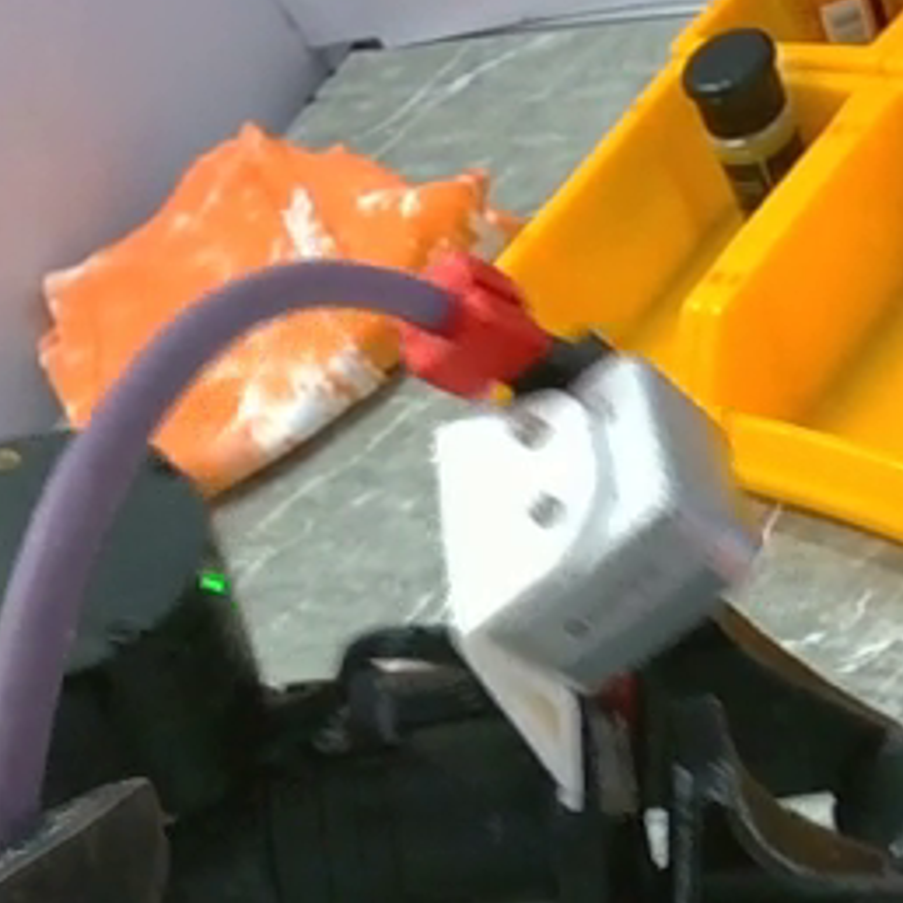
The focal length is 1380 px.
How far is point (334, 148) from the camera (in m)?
0.820
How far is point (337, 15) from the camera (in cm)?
98.0
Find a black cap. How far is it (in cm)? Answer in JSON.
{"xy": [733, 82], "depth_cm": 55.9}
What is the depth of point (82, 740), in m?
0.223
